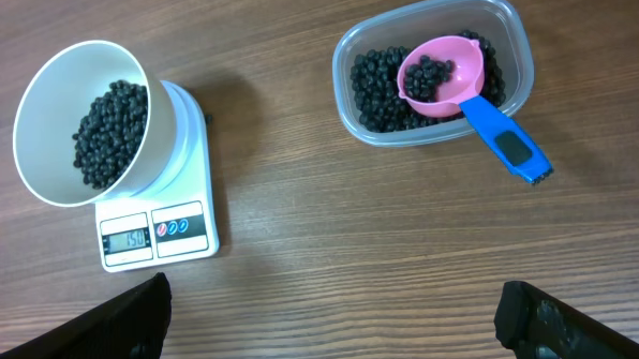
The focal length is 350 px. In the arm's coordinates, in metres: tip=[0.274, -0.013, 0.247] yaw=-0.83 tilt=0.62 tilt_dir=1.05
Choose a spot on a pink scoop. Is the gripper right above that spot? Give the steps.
Pink scoop: pixel (442, 75)
Going straight down, the gripper lands at: (396, 246)
Error right in the picture ≈ 0.048 m
Error up in the picture ≈ 0.161 m
Picture right, in the arm's axes = (cos(yaw), sin(yaw)) = (cos(-0.83), sin(-0.83)) = (0.675, -0.738)
Picture up, in the arm's axes = (-sin(yaw), cos(yaw)) = (0.738, 0.675)
Move = error right * picture right + error up * picture up = 0.048 * (0.675, -0.738) + 0.161 * (0.738, 0.675) = (0.151, 0.073) m
New position = tip + move = (0.274, -0.013) + (0.151, 0.073) = (0.425, 0.060) m
Distance to move = sqrt(0.151^2 + 0.073^2) = 0.168 m
Lined up (within 0.02 m)? 0.168 >= 0.02, so no
